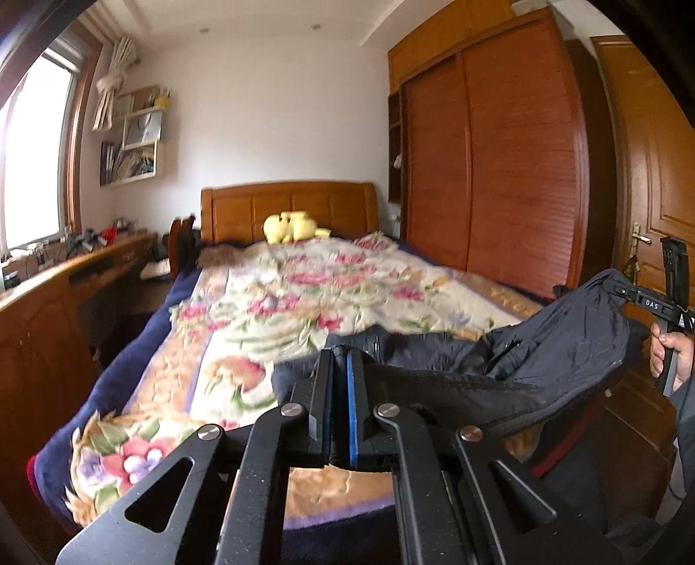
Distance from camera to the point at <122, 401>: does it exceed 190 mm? yes
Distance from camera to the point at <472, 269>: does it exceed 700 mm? yes
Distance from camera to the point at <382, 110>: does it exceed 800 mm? yes
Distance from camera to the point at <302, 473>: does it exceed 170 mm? yes
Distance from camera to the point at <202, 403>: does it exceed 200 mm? yes
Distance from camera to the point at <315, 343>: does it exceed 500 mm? yes
